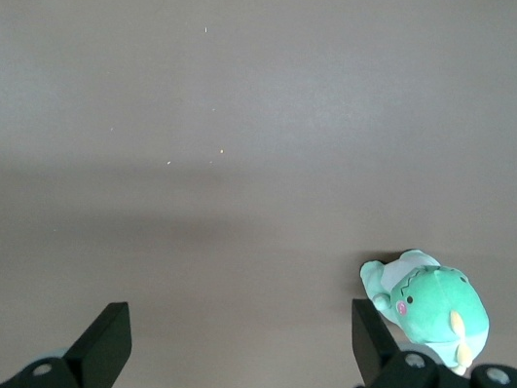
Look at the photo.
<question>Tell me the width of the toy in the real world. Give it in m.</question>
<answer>About 0.096 meters.</answer>
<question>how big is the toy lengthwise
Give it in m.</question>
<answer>About 0.155 meters.</answer>
